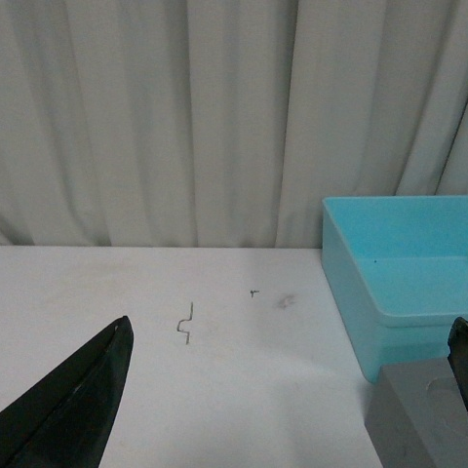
- fingertips → the round-recess cube at pixel (418, 414): 23.1 cm
